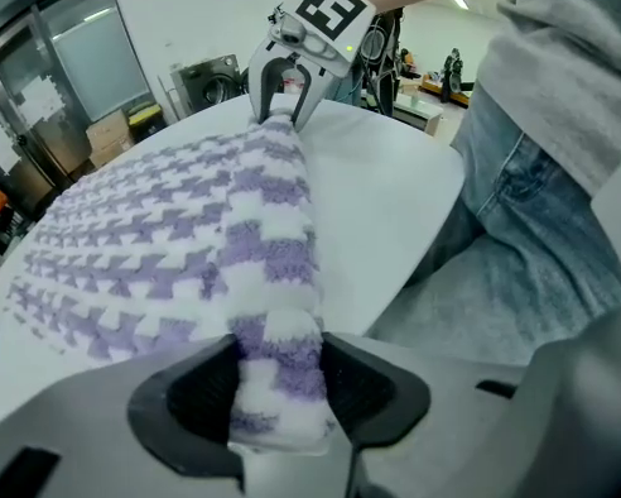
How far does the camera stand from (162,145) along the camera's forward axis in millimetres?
280

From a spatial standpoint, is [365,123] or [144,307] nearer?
[144,307]

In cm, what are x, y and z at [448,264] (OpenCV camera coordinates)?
(19.5, 2.3, 24.9)

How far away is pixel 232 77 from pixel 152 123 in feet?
3.90

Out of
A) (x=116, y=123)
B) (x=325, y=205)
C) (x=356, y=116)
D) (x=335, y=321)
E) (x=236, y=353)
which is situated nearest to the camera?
(x=236, y=353)

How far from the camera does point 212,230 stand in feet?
0.48

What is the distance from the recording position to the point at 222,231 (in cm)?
14.7

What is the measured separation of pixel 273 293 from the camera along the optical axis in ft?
0.37

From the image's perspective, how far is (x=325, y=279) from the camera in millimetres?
140

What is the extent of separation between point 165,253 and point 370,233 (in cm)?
17.7

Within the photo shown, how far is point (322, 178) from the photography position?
0.21 m

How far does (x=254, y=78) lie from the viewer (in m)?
0.19

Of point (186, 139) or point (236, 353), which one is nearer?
point (236, 353)

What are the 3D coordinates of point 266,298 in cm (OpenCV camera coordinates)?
(-2.6, 3.0, 11.1)

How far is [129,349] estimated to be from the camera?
0.10m

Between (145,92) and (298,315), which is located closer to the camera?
(298,315)

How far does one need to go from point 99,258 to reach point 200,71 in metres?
2.48

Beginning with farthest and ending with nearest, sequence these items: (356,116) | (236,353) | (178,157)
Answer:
1. (356,116)
2. (178,157)
3. (236,353)

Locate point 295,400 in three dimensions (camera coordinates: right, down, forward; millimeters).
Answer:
(-5, 81, 88)

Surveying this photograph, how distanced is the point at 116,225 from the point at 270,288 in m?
0.20

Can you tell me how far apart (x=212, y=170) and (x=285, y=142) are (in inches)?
4.06

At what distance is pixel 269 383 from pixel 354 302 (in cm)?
7.5

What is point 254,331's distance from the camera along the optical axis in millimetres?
102
